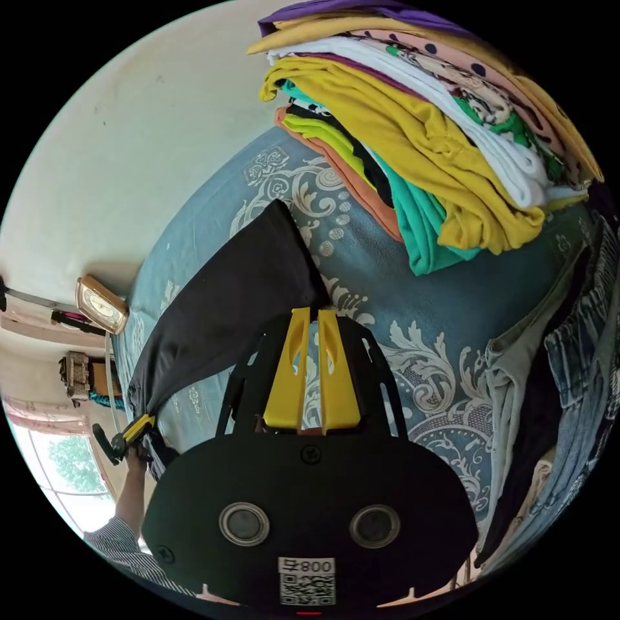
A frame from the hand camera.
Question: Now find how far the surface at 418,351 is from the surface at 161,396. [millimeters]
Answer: Approximately 521 mm.

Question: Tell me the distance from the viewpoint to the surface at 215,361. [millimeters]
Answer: Approximately 237 mm.

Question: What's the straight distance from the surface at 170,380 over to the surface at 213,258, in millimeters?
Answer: Approximately 272 mm.

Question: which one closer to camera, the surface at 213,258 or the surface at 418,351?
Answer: The surface at 418,351.

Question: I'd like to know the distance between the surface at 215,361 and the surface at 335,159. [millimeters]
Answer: Approximately 302 mm.

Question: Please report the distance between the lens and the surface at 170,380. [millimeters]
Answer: Approximately 298 mm.

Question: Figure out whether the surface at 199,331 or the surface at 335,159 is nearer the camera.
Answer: The surface at 335,159.

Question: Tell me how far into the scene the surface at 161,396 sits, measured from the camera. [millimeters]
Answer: Approximately 319 mm.

